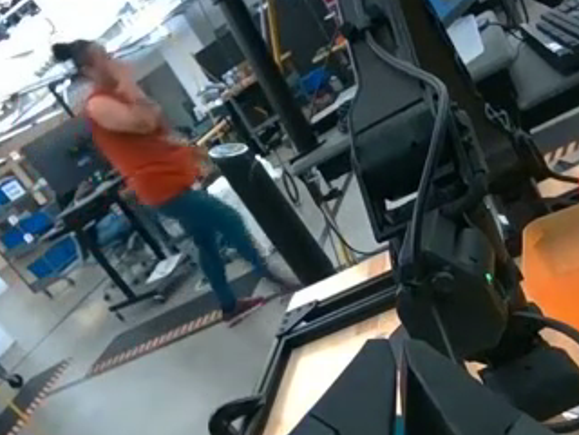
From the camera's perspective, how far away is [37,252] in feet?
18.581

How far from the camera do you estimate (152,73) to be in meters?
5.530

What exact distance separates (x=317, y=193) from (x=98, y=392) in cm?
293.7

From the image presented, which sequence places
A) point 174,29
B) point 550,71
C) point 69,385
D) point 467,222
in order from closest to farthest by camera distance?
point 467,222 < point 550,71 < point 69,385 < point 174,29

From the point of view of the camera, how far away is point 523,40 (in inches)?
49.07

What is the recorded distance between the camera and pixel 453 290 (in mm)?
326

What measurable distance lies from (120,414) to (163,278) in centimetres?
153.7

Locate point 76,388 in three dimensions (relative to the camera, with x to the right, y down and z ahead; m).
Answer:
(-1.405, 1.142, 3.957)

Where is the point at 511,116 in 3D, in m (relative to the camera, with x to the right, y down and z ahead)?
(0.386, -0.174, 1.000)

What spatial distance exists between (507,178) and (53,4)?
17.932ft

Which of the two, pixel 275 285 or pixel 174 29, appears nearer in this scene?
pixel 275 285

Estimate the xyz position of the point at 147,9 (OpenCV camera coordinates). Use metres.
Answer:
(-1.243, -1.831, 5.480)

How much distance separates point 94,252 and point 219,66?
6.574 ft

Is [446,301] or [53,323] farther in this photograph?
[53,323]

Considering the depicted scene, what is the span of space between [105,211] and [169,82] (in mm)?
1605

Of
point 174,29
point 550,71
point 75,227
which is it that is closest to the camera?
point 550,71

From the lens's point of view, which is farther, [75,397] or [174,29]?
[174,29]

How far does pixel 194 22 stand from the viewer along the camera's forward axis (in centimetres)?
547.9

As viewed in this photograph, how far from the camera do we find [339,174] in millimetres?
1151

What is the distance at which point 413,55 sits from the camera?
40.7 cm

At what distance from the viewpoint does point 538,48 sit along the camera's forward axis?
3.703ft

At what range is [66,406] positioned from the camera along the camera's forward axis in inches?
148.02

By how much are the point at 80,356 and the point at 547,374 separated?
15.084 feet
